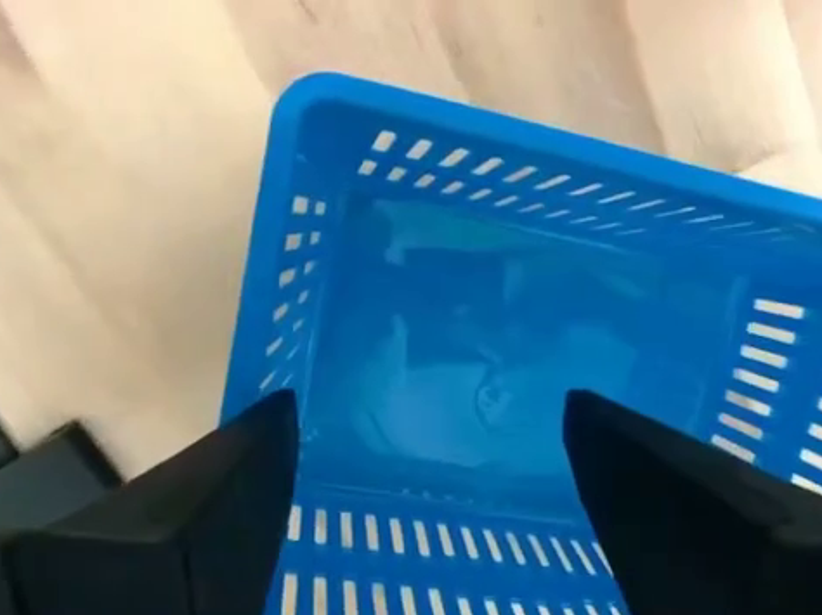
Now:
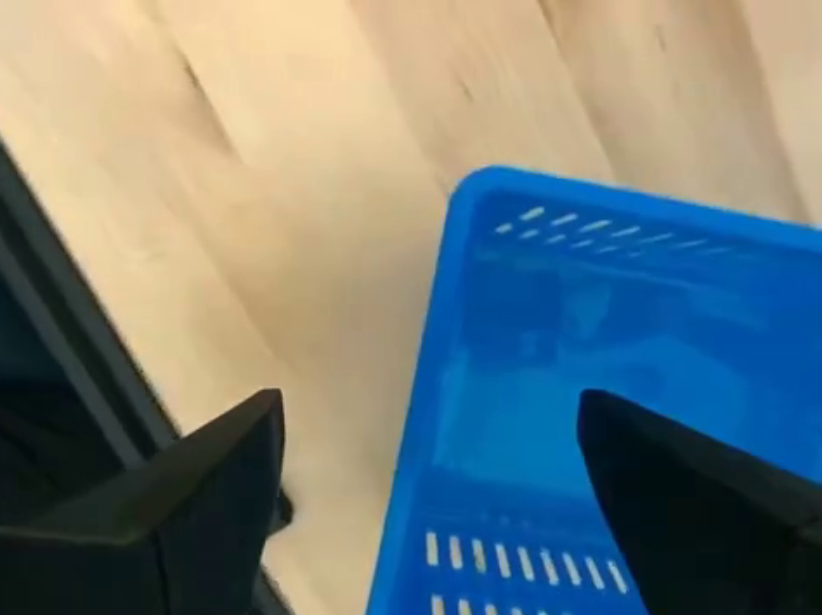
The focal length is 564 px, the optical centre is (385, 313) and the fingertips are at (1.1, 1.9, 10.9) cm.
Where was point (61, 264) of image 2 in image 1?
out of view
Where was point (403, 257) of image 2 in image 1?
[243, 202]
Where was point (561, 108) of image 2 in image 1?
[415, 34]
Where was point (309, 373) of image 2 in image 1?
[141, 337]
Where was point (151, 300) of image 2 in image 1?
out of view
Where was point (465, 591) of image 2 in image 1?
[323, 567]
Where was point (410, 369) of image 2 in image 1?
[232, 322]
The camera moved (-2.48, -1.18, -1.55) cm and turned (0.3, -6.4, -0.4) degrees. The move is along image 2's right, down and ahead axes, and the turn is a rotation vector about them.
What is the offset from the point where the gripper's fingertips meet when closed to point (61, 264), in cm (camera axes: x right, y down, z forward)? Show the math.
Match in image 1: out of view, so can't triangulate
Estimated depth ≈ 15.9 cm
Right of the camera = (x - centre x) × depth / focal length = (61 - 385) × 15.9 / 564 = -9.1 cm
Down from the camera = (y - centre y) × depth / focal length = (264 - 313) × 15.9 / 564 = -1.4 cm
Offset = (right, down, depth) - fingertips = (-9.1, -1.4, 15.9) - (1.1, 1.9, 10.9) = (-10.2, -3.3, 5.0) cm
Between the fingers? no
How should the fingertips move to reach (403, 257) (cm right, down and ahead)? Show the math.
Match in image 1: (243, 202)
Lens distortion: small
Corrected for the turn = (243, 202) rotated by (-0.3, 6.4, 0.4) degrees = (309, 207)
Disparity in x = 309 - 403 = -94 px
Pixels from centre = 309 - 385 = -76 px
Depth = (focal length × move right - pixels from centre × move ahead) / disparity = (564 × (-2.48) - (-76) × (-1.55)) / (-94) = (-1398.72 - 117.8) / (-94) = -1516.52 / (-94) = 16.1 cm
Right of the camera = (x - centre x) × depth / focal length = (403 - 385) × 16.1 / 564 = 0.5 cm
Down from the camera = (y - centre y) × depth / focal length = (257 - 313) × 16.1 / 564 = -1.6 cm
Offset = (right, down, depth) - fingertips = (0.5, -1.6, 16.1) - (1.1, 1.9, 10.9) = (-0.6, -3.5, 5.2) cm
Between the fingers? no
